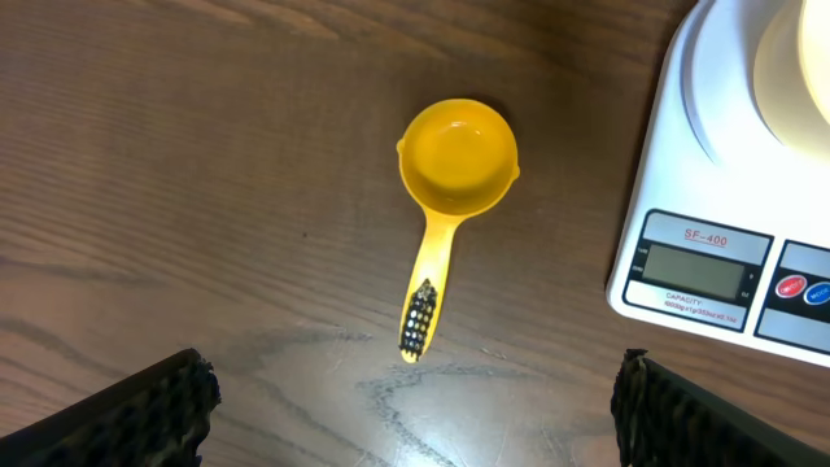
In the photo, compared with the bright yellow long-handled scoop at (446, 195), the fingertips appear lower.
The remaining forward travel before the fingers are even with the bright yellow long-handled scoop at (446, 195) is 16.9 cm.
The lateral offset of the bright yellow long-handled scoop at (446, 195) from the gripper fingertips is 1.7 cm right.
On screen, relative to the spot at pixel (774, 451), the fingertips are higher.
